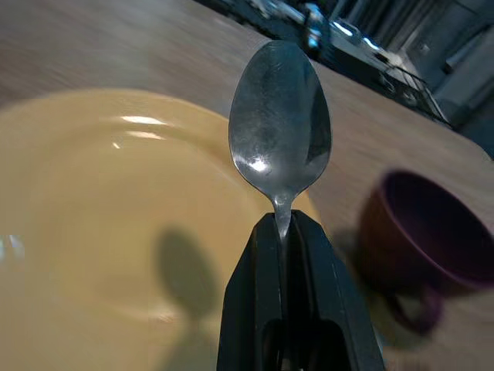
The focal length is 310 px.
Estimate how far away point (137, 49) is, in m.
0.305
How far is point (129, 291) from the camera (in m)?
0.144
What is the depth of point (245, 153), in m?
0.119
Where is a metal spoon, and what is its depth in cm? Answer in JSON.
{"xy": [280, 123], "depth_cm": 12.1}
